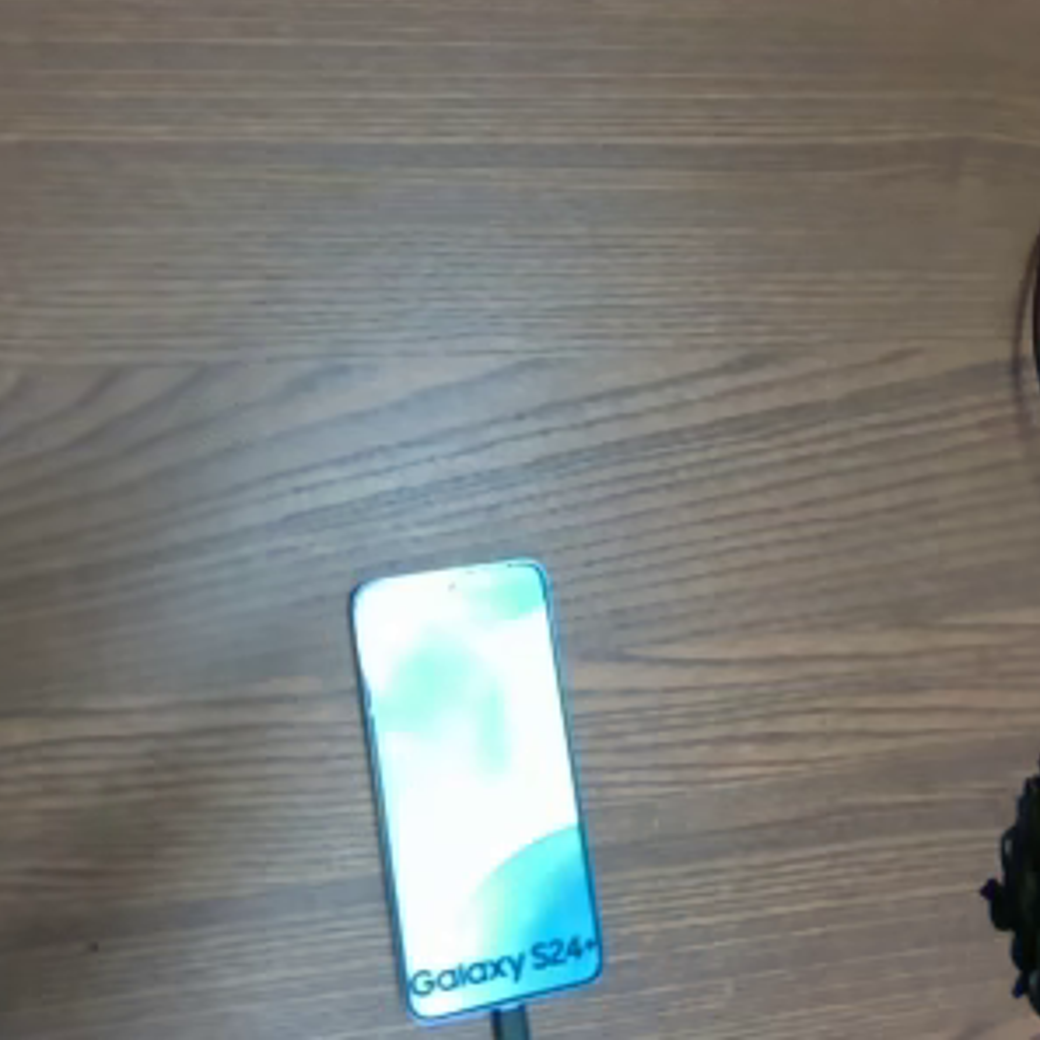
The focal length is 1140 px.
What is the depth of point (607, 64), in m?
0.498
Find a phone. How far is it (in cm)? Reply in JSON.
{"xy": [495, 905], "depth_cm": 41.3}
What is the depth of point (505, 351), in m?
0.462
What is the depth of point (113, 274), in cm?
43.0
